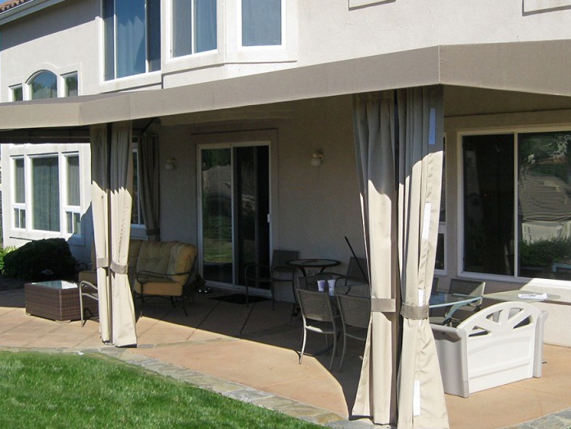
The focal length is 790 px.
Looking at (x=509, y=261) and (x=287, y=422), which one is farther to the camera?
(x=509, y=261)

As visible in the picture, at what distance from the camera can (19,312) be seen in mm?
11588

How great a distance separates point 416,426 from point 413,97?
2.47m

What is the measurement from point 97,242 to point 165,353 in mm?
1536

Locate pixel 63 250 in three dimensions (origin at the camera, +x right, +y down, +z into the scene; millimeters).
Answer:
(-4327, 704, 15501)

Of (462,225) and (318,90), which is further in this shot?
(462,225)

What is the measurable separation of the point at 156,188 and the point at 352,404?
26.7 ft

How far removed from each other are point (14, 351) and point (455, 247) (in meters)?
5.29

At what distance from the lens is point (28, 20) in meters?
17.4

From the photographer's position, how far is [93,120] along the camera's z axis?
8.70 m

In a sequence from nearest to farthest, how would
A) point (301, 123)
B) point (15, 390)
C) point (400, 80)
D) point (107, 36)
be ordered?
point (400, 80) → point (15, 390) → point (301, 123) → point (107, 36)

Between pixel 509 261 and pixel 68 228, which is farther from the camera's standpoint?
pixel 68 228

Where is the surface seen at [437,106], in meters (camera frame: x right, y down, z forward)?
(1.13, -0.81, 5.86)

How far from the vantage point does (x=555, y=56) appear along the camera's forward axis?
20.0ft

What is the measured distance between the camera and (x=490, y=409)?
6477 mm

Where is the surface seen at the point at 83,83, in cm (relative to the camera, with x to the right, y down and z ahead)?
(-396, -258, 1563)

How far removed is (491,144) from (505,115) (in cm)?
43

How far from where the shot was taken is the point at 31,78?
1746 centimetres

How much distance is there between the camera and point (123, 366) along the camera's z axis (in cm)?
807

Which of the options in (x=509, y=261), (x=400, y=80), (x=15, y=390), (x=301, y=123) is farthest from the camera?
(x=301, y=123)

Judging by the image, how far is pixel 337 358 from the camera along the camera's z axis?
8.39m

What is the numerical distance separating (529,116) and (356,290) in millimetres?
2748

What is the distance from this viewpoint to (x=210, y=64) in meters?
11.5
